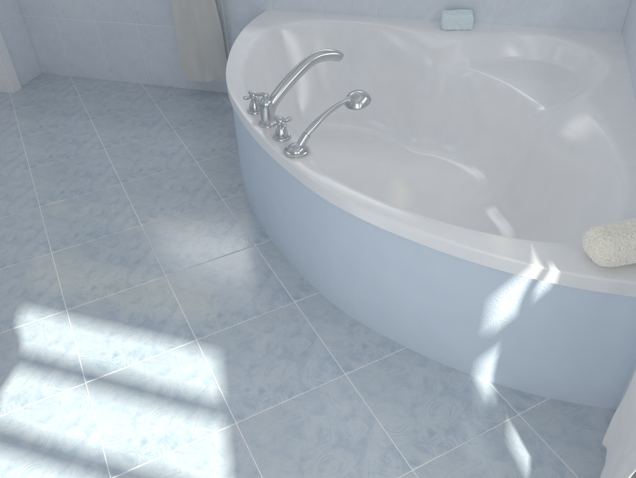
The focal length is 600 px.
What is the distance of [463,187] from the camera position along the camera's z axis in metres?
2.37

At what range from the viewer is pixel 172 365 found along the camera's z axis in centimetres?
175

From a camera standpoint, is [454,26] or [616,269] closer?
[616,269]

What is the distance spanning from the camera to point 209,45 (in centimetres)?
296

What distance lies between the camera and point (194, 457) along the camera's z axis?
152 centimetres

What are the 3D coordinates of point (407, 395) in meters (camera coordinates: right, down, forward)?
(0.25, 0.43, 1.64)

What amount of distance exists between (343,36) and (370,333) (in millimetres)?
1482

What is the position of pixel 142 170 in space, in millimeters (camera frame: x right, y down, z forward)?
(-766, -299, 2602)

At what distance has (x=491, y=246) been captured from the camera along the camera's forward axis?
4.66ft

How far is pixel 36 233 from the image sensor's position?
2.27 m

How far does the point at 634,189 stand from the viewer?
5.20 ft

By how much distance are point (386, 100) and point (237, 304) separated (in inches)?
49.2

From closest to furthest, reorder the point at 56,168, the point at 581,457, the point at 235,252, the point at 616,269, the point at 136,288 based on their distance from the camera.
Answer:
the point at 616,269, the point at 581,457, the point at 136,288, the point at 235,252, the point at 56,168

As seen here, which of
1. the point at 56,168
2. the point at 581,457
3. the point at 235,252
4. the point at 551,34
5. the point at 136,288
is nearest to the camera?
the point at 581,457

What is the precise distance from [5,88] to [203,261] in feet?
6.50

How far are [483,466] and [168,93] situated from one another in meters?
2.49

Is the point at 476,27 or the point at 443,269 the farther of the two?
the point at 476,27

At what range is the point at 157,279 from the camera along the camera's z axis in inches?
80.6

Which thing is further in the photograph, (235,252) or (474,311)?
(235,252)

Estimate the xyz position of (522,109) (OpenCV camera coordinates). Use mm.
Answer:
(762, -482, 2239)

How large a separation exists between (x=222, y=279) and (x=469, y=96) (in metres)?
1.25

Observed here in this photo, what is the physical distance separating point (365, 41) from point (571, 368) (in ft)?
5.62

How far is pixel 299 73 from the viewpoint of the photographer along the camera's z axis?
1878 millimetres
